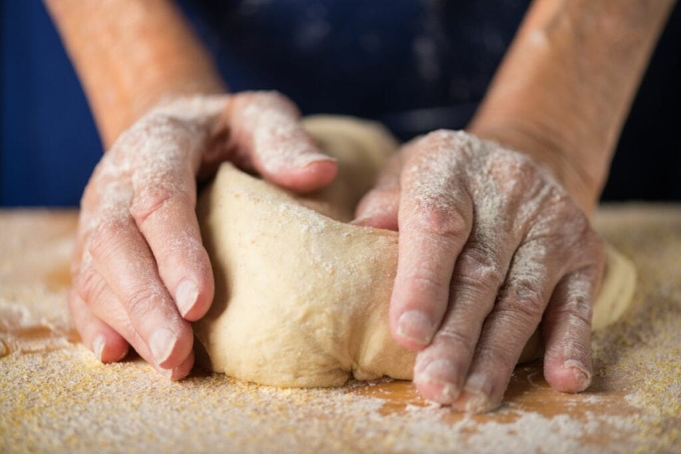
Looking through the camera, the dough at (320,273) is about 0.453 meters away.
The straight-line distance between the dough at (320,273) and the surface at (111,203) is 0.116 meters.
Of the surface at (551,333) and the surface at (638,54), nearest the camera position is the surface at (551,333).
